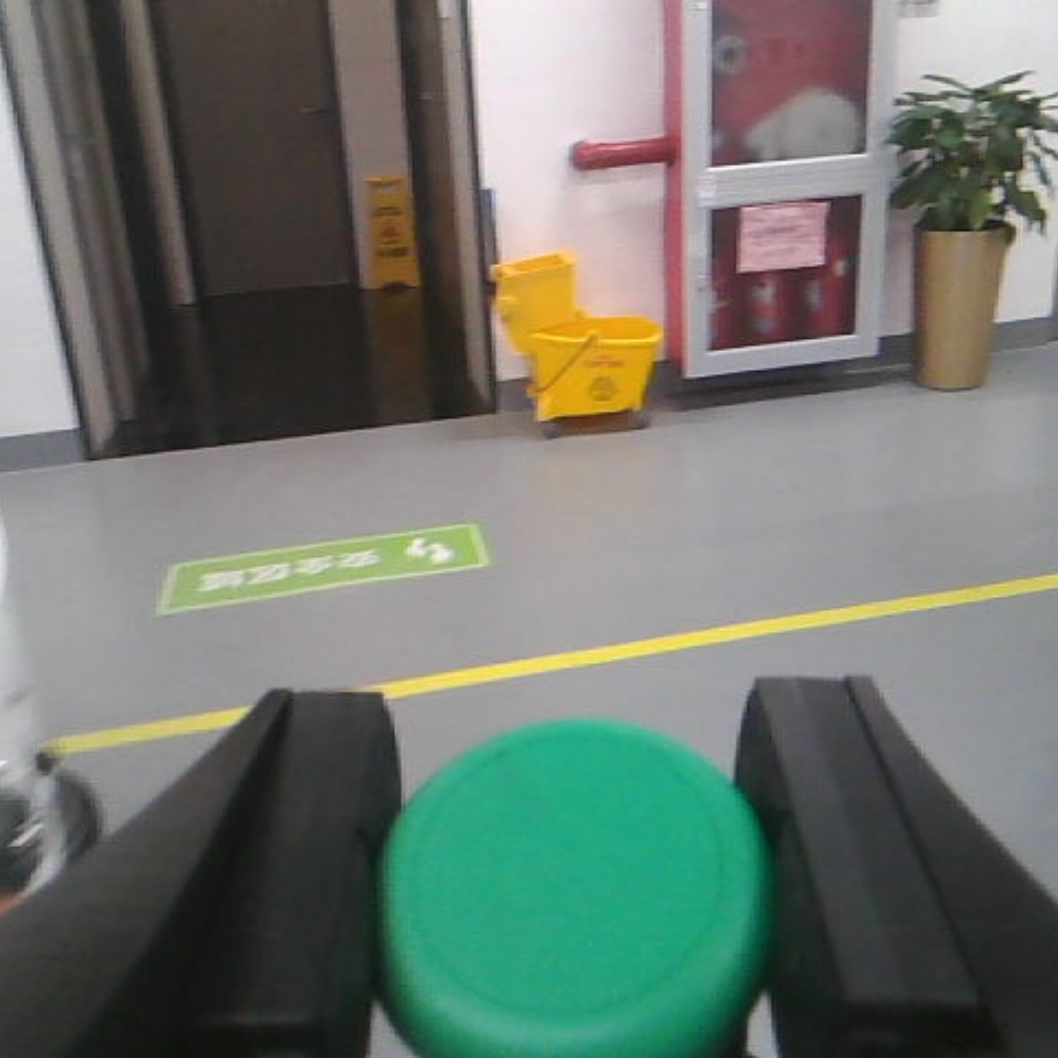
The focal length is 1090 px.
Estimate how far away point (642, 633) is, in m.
2.25
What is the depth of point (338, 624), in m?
2.36
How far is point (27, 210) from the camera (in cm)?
321.1
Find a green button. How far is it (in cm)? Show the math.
Pixel: (576, 913)
Edge pixels: (382, 888), (768, 888)
Apparent span = 768 - 382 = 386 px
True span ≈ 3.2 cm
Depth = focal length * true span / apparent span = 1090 * 3.2 / 386 = 9.0 cm
